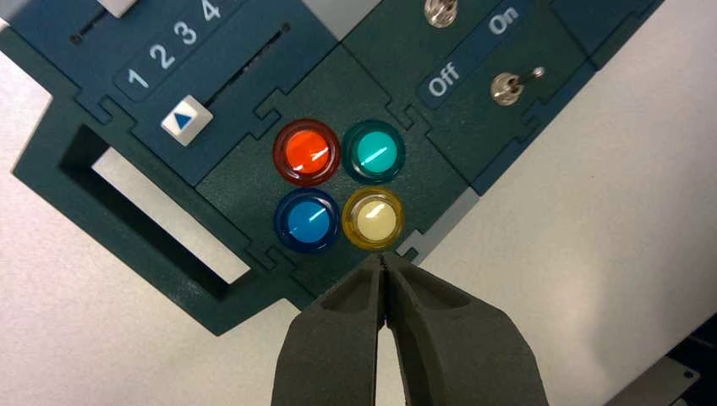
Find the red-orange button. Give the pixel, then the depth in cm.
306,152, 17 centimeters
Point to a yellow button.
374,220
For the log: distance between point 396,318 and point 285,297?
8 centimeters.
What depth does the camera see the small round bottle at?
Not in the image.
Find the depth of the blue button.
17 centimeters.
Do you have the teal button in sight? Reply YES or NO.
YES.
